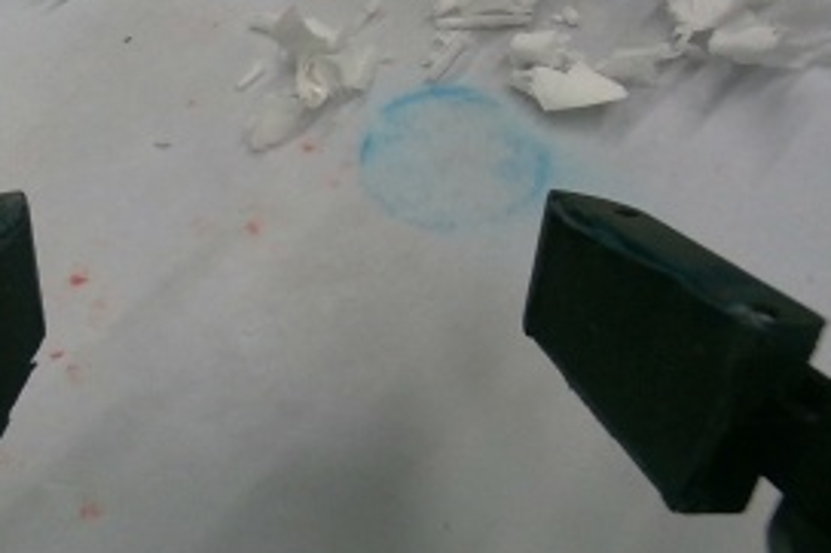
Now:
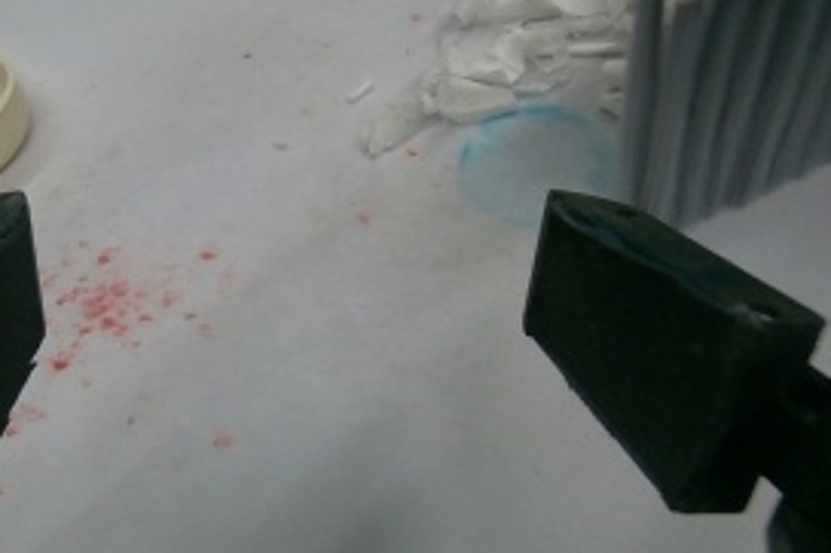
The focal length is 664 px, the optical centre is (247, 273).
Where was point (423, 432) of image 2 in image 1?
[319, 484]
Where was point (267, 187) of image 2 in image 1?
[146, 195]
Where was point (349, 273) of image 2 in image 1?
[237, 294]
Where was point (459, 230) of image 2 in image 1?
[359, 237]
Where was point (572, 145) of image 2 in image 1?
[481, 131]
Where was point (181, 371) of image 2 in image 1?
[46, 423]
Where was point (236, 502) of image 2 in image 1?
out of view
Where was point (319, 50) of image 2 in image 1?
[206, 31]
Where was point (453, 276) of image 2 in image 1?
[353, 292]
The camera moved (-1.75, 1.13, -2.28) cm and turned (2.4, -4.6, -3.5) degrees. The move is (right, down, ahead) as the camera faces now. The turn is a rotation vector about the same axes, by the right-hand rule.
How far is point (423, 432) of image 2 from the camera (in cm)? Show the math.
Same point in image 1: (319, 484)
Lens distortion: small
With the camera's turn undone = (319, 484) rotated by (-2.4, 4.6, 3.5) degrees = (361, 523)
Disparity in y = 523 - 432 = 91 px
Pixels from centre = 523 - 273 = 250 px
Depth = (focal length * move down - pixels from centre * move ahead) / disparity = (664 * 1.13 - 250 * (-2.28)) / 91 = (750.32 - (-570)) / 91 = 1320.32 / 91 = 14.5 cm
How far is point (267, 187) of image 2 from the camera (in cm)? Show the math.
Same point in image 1: (146, 195)
Lens distortion: small
With the camera's turn undone = (146, 195) rotated by (-2.4, 4.6, 3.5) degrees = (204, 219)
Disparity in x = 204 - 267 = -63 px
Pixels from centre = 204 - 247 = -43 px
Depth = (focal length * move right - pixels from centre * move ahead) / disparity = (664 * (-1.75) - (-43) * (-2.28)) / (-63) = (-1162 - 98.04) / (-63) = -1260.04 / (-63) = 20.0 cm
